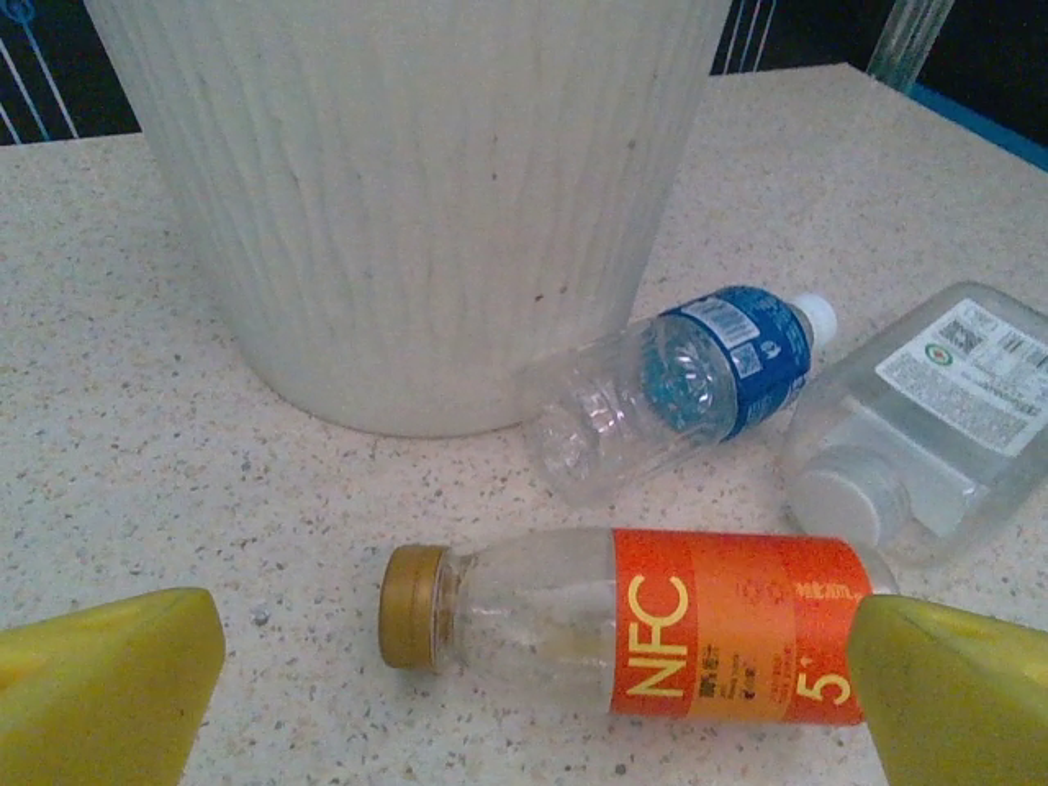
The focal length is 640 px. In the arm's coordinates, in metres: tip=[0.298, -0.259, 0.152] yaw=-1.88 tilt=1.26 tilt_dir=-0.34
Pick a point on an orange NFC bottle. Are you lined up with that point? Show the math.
Orange NFC bottle: at (711, 626)
Going straight down, the gripper lands: below the picture
Error right in the picture ~ 0.059 m
Error up in the picture ~ 0.041 m
Picture right, in the arm's axes = (cos(yaw), sin(yaw)) = (cos(-1.88), sin(-1.88)) = (-0.304, -0.953)
Picture up, in the arm's axes = (-sin(yaw), cos(yaw)) = (0.953, -0.304)
Move = error right * picture right + error up * picture up = 0.059 * (-0.304, -0.953) + 0.041 * (0.953, -0.304) = (0.021, -0.069) m
Target = tip + move = (0.298, -0.259) + (0.021, -0.069) = (0.319, -0.328) m
Length of the move = sqrt(0.021**2 + (-0.069)**2) = 0.072 m
Lined up (within 0.02 m)? 0.072 >= 0.02, so no
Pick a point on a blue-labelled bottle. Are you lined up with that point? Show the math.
Blue-labelled bottle: at (693, 375)
Going straight down, the gripper lands: below the picture
Error right in the picture ~ 0.071 m
Error up in the picture ~ 0.143 m
Picture right, in the arm's axes = (cos(yaw), sin(yaw)) = (cos(-1.88), sin(-1.88)) = (-0.304, -0.953)
Picture up, in the arm's axes = (-sin(yaw), cos(yaw)) = (0.953, -0.304)
Move = error right * picture right + error up * picture up = 0.071 * (-0.304, -0.953) + 0.143 * (0.953, -0.304) = (0.115, -0.111) m
Target = tip + move = (0.298, -0.259) + (0.115, -0.111) = (0.413, -0.370) m
Length of the move = sqrt(0.115**2 + (-0.111)**2) = 0.160 m
Lined up (within 0.02 m)? 0.160 >= 0.02, so no
